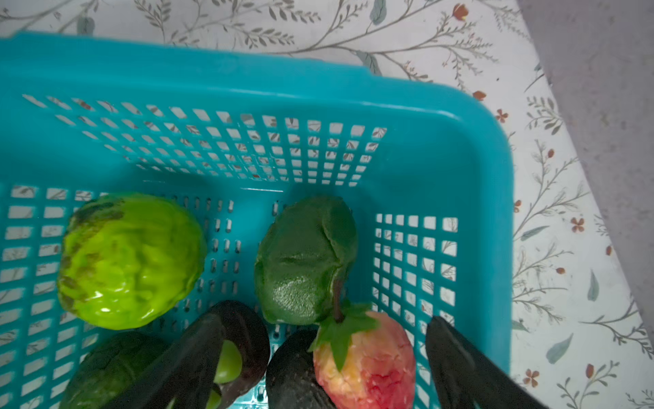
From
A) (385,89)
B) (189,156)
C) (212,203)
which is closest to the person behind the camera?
(385,89)

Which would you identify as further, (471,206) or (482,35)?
(482,35)

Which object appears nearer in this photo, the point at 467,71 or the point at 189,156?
the point at 189,156

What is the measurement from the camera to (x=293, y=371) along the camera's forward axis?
0.475ft

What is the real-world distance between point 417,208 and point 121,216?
0.166 meters

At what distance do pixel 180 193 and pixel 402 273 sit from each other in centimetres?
17.8

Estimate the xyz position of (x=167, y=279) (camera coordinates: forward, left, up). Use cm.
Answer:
(13.2, 9.0, -4.1)

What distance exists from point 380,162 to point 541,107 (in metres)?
0.183

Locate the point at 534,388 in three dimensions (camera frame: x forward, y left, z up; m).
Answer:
(0.192, -0.177, -0.146)

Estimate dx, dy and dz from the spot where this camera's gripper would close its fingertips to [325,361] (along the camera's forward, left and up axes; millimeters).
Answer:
(18, 0, -22)

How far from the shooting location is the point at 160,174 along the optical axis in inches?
6.97

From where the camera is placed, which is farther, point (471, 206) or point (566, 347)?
point (566, 347)

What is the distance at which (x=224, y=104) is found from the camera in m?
0.096

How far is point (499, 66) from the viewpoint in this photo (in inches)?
8.06

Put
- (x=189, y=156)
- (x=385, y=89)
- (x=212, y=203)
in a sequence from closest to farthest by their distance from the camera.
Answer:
(x=385, y=89), (x=189, y=156), (x=212, y=203)

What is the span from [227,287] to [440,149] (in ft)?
0.575

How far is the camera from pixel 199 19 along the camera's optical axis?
19.3 centimetres

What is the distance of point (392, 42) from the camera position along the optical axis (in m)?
0.201

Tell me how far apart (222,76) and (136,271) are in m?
0.104

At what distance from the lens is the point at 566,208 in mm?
202

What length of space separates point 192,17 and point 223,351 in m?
0.238

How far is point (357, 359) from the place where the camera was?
106 millimetres

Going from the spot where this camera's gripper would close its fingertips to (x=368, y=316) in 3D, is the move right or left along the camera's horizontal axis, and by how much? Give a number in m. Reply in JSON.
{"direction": "right", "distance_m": 0.023}

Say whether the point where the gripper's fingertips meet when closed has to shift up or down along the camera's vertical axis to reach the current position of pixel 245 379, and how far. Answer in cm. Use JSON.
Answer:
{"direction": "down", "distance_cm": 5.1}

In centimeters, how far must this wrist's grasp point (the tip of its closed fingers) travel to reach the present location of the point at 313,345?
3.9

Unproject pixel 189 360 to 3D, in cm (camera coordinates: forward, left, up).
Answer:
(7.3, 4.3, -4.7)

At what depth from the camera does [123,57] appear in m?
0.087
